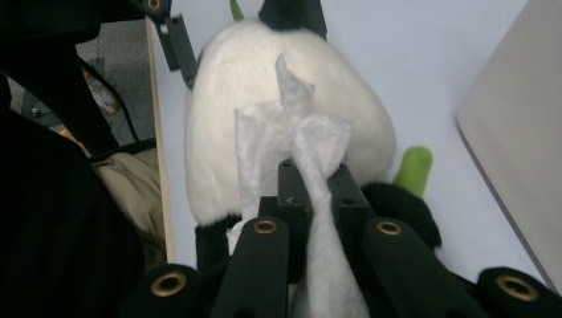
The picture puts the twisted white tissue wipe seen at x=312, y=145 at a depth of 0.10 m.
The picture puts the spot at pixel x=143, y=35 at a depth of 1.43 m.
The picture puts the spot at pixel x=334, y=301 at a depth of 0.06 m.
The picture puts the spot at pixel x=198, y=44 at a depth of 0.37 m.
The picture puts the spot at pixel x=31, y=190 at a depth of 0.30 m.
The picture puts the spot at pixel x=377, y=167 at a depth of 0.15 m.
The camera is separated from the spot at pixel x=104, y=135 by 0.55 m.
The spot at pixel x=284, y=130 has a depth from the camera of 0.12 m.
